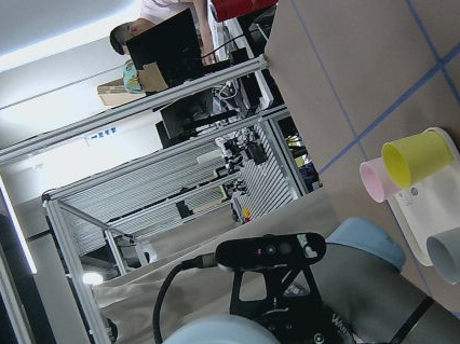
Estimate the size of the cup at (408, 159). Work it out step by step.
True size ~ 9.7 cm
Opposite edges: (387, 170), (445, 141)
Size in pixels = sqrt((445 - 387)**2 + (170 - 141)**2) = 65 px
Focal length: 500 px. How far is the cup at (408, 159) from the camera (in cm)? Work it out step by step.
Depth = focal length * true size / size in pixels = 500 * 9.7 / 65 = 74.6 cm
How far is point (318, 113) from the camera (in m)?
1.27
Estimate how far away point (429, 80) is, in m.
0.74
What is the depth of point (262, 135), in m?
2.15
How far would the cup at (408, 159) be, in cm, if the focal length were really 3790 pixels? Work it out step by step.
Depth = focal length * true size / size in pixels = 3790 * 9.7 / 65 = 565.6 cm
